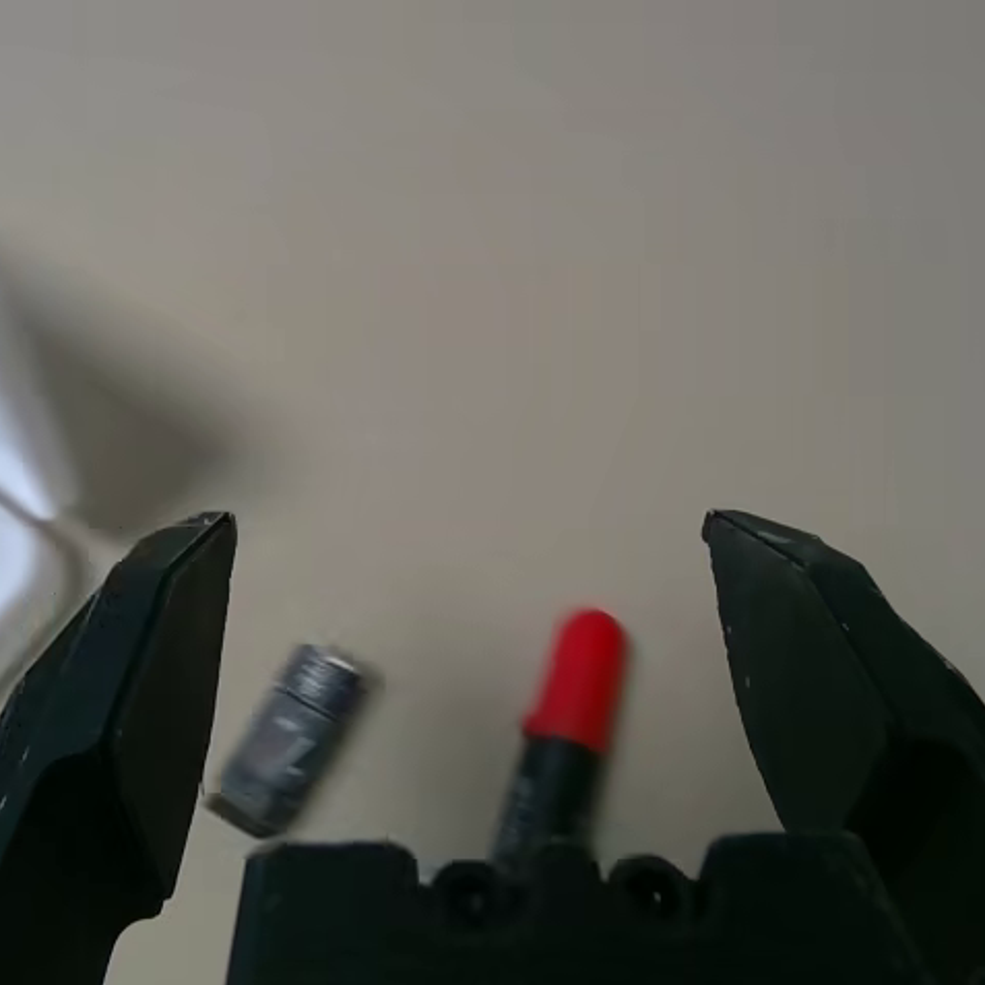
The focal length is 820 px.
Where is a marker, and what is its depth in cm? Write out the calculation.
Position in the image: (568, 727)
Edges: (523, 732), (605, 753)
Size in the image = √((605 - 523)² + (753 - 732)²) = 85 px
Actual size ≈ 1.9 cm
Depth = focal length × actual size / size in the image = 820 × 1.9 / 85 = 18.3 cm
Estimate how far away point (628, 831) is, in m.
0.183
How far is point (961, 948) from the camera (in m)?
0.071
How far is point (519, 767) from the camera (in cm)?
18.7
